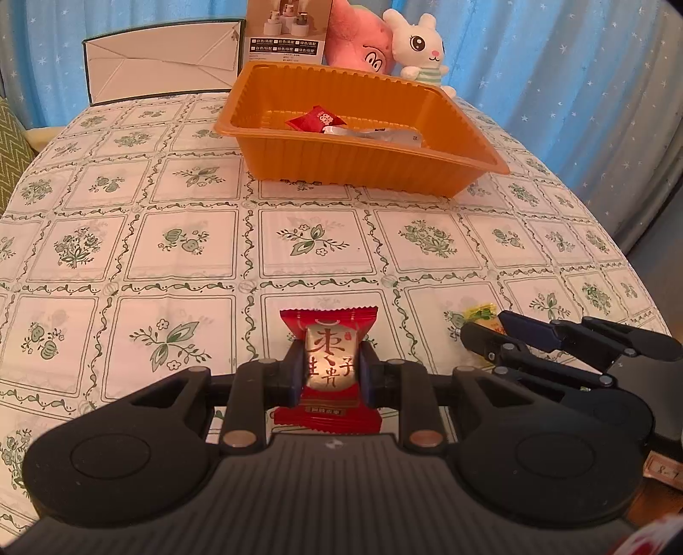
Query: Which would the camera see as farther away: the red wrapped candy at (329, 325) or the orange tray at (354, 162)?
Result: the orange tray
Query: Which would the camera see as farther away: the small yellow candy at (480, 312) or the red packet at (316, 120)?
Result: the red packet
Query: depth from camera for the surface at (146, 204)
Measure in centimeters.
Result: 24.4 cm
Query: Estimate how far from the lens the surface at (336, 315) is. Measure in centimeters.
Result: 15.7 cm
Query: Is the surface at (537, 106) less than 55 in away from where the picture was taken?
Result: yes
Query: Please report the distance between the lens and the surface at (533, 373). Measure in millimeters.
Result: 130 mm
